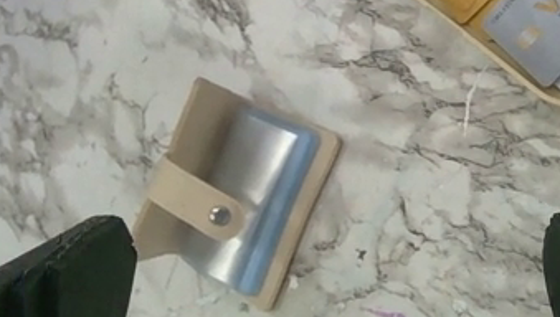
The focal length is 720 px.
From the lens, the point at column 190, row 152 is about 40.1 cm away.
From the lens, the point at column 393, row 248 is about 35.8 cm away.
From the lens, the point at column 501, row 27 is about 33.2 cm away.
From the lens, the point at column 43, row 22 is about 63.1 cm away.
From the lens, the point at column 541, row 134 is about 31.9 cm away.
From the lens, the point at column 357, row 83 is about 39.6 cm away.
